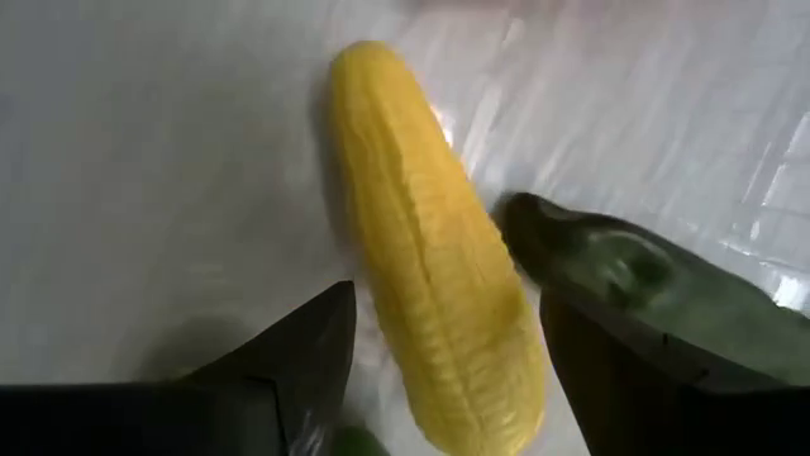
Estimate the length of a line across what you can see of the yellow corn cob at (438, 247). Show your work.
Real span ≈ 3.7 cm
Edges: (366, 275), (495, 226)
Apparent span = √((495 - 366)² + (275 - 226)²) = 138 px
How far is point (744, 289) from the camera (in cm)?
13.4
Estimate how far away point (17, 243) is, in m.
0.115
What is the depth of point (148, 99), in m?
0.115
